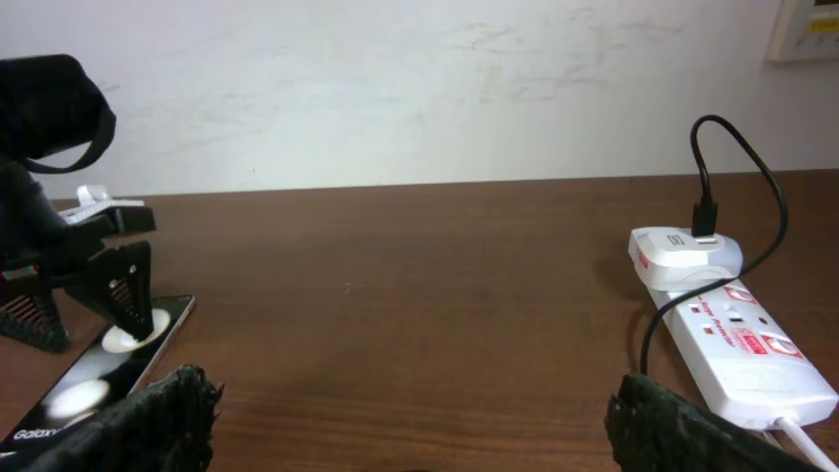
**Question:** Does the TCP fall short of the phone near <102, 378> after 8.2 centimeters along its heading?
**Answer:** yes

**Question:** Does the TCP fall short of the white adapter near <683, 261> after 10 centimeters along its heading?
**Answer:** yes

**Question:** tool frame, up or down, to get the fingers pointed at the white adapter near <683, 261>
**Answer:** Move down.

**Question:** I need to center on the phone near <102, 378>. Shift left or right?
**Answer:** Left, I think.

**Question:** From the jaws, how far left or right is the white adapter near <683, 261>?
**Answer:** About 19.9 centimeters right, I think.

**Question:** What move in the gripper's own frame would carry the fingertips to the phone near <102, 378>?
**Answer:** It's 25.3 centimeters left, 17.5 centimeters down and 18.7 centimeters forward.

